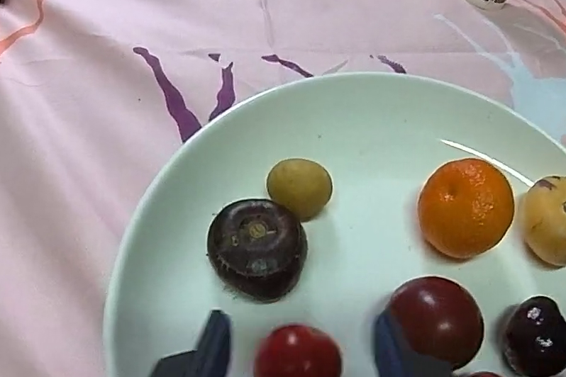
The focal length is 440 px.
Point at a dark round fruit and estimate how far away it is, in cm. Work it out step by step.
Pixel: (255, 239)
Edge pixels: (209, 227), (303, 268)
Size in pixels = √((303 − 209)² + (268 − 227)²) = 103 px
Physical size ≈ 4.1 cm
Depth = focal length × physical size / size in pixels = 440 × 4.1 / 103 = 17.5 cm
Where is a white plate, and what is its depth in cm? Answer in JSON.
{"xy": [157, 248], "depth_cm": 16.6}
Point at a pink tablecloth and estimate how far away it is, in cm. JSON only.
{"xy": [15, 156], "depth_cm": 20.9}
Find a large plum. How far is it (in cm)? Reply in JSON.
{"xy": [436, 322], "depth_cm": 14.7}
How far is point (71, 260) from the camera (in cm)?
18.2
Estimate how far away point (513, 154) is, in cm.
22.1
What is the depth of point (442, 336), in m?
0.15
